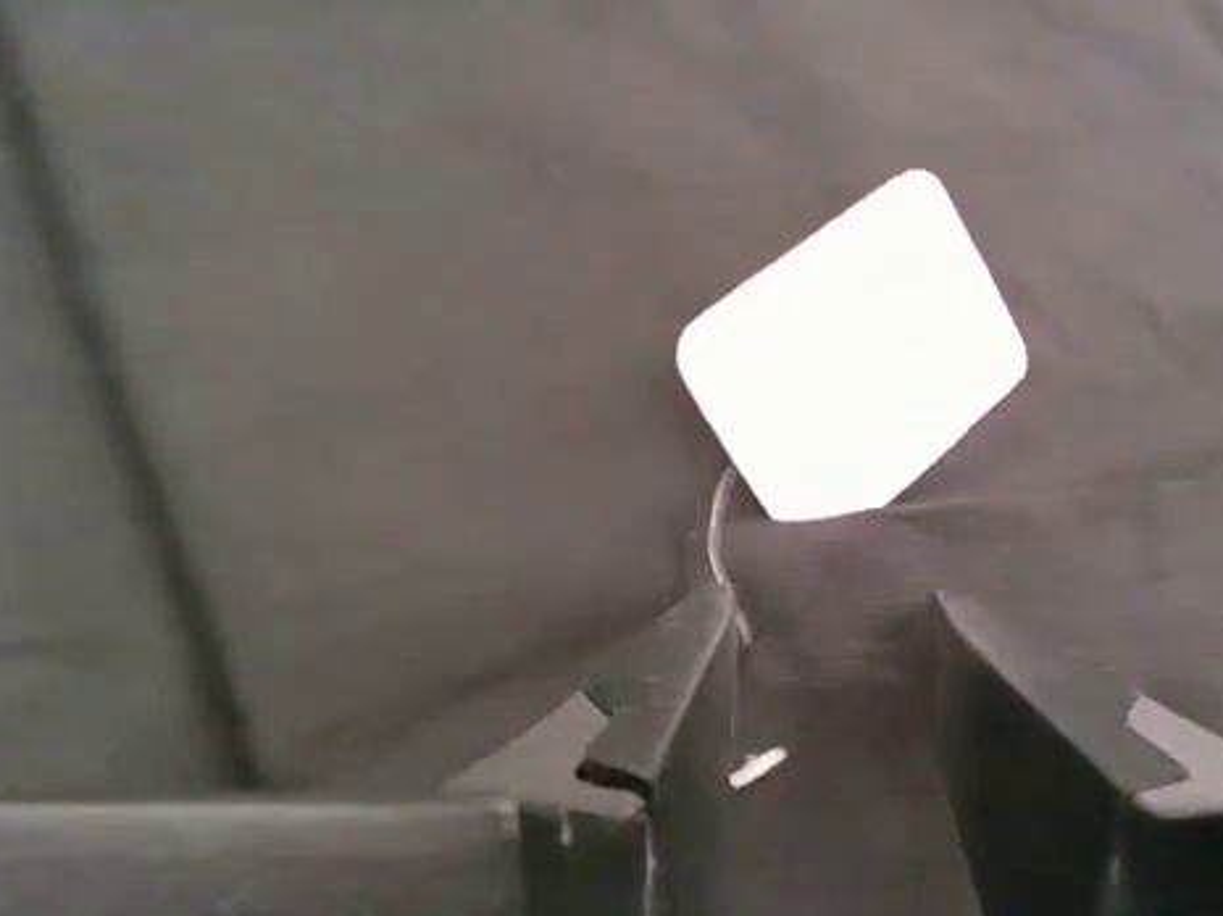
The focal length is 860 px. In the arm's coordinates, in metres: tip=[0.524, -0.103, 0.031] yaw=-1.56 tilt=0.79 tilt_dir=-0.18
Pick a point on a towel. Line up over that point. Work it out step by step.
Towel: at (821, 569)
Spot straight below the gripper: (793, 649)
Error right in the picture ~ 0.004 m
Error up in the picture ~ 0.012 m
Picture right, in the arm's axes = (cos(yaw), sin(yaw)) = (cos(-1.56), sin(-1.56)) = (0.011, -1.000)
Picture up, in the arm's axes = (-sin(yaw), cos(yaw)) = (1.000, 0.011)
Move = error right * picture right + error up * picture up = 0.004 * (0.011, -1.000) + 0.012 * (1.000, 0.011) = (0.012, -0.004) m
Target = tip + move = (0.524, -0.103) + (0.012, -0.004) = (0.536, -0.107) m
Length of the move = sqrt(0.012**2 + (-0.004)**2) = 0.013 m
Already lined up (within 0.02 m)? 0.013 < 0.02, so yes
